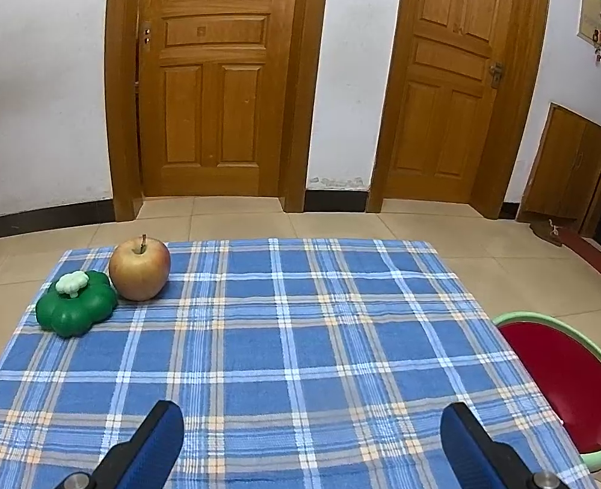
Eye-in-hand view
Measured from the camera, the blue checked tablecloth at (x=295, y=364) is 31 centimeters away.
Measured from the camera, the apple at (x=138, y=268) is 35 centimeters away.
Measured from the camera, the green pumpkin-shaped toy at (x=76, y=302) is 33 centimeters away.
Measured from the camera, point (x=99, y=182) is 165 centimeters away.
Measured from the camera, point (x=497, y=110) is 204 centimeters away.
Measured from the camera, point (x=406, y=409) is 28 centimeters away.
